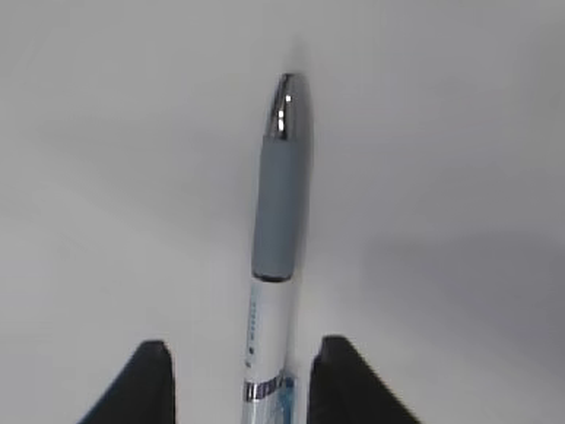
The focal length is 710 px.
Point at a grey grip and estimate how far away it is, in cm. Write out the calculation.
Position in the image: (279, 214)
Endpoints: (274, 277), (285, 140)
Size in pixels = sqrt((285 - 274)^2 + (277 - 140)^2) = 137 px
Physical size ≈ 3.8 cm
Distance = focal length * physical size / size in pixels = 710 * 3.8 / 137 = 19.7 cm
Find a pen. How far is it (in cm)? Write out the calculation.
Position in the image: (283, 167)
Endpoints: (250, 308), (292, 311)
Size in pixels = sqrt((292 - 250)^2 + (311 - 308)^2) = 42 px
Physical size ≈ 1.2 cm
Distance = focal length * physical size / size in pixels = 710 * 1.2 / 42 = 20.3 cm
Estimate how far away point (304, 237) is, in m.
0.200
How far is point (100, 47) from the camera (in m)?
0.198
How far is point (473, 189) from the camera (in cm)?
18.3
